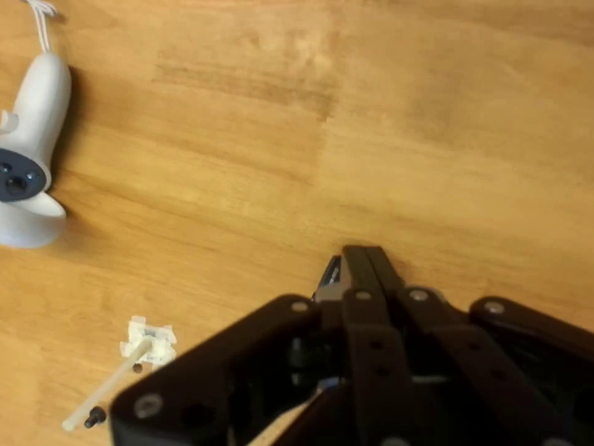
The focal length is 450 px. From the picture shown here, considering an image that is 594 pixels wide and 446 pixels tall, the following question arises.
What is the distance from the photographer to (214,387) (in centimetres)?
9.0

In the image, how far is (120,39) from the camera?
331 millimetres

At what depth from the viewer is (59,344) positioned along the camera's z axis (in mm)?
378

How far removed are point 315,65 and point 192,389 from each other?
0.27m

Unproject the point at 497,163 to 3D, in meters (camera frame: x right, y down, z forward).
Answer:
(0.132, -0.039, 0.304)

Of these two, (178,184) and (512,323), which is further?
(178,184)

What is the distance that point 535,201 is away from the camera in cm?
30.4

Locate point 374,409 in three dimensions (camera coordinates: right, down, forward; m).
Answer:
(0.013, 0.031, 0.077)

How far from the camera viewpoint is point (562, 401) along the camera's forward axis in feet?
0.35

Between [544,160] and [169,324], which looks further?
[169,324]

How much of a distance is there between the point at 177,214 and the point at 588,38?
0.29 metres

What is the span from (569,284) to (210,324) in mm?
256

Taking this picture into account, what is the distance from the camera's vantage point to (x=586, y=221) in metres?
0.30

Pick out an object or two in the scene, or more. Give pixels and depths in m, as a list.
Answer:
- white-and-grey hand controller [44, 100]: 0.316 m

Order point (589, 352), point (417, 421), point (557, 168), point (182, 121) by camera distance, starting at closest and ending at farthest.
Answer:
point (417, 421) → point (589, 352) → point (557, 168) → point (182, 121)

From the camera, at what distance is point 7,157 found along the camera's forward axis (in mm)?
314

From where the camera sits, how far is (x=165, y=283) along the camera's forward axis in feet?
1.16

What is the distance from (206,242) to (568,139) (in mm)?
255
